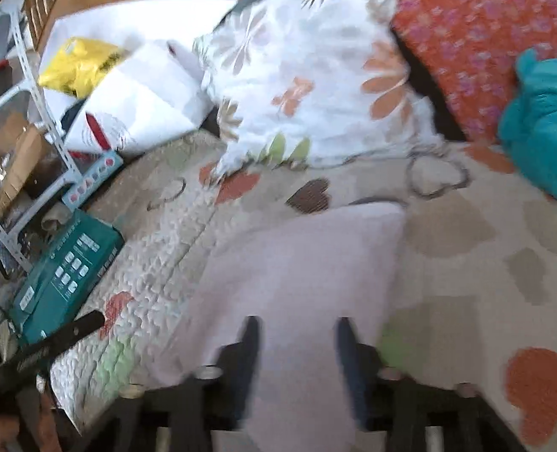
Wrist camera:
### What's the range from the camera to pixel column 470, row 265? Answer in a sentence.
That's 214 mm.

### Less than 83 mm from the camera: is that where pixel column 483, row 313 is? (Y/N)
N

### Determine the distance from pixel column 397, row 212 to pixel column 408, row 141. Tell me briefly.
Just about 197 mm.

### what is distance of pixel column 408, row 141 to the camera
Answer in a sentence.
It's roughly 388 mm from the lens.

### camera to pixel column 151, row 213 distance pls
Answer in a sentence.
It's about 534 mm away.

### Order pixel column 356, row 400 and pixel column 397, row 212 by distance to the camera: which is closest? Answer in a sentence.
That would be pixel column 356, row 400.

